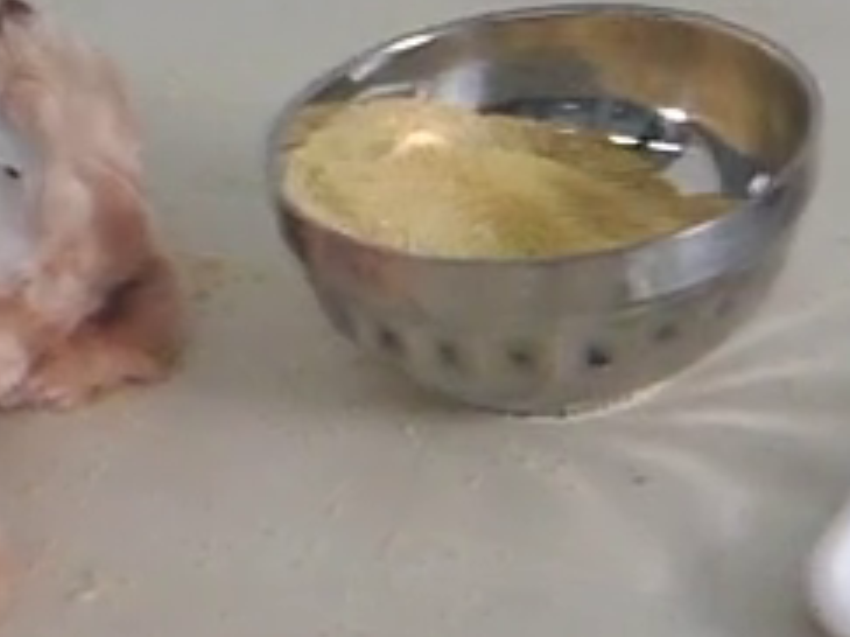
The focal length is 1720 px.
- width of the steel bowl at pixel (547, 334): 0.124 m.
